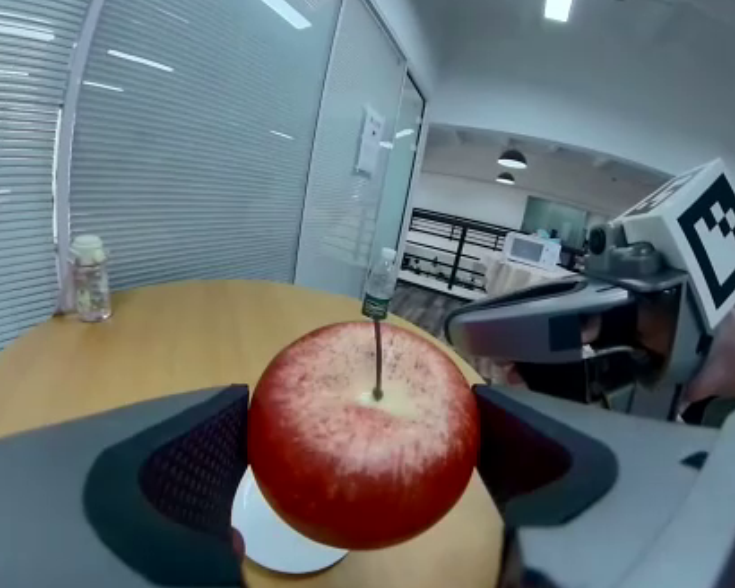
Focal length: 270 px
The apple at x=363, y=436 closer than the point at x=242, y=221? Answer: yes
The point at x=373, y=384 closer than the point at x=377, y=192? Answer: yes
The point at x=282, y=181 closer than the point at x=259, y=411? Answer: no
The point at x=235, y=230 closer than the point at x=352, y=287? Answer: yes
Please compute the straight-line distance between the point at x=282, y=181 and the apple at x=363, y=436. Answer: 126.3 cm
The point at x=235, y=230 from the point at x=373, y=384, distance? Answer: 109.0 cm
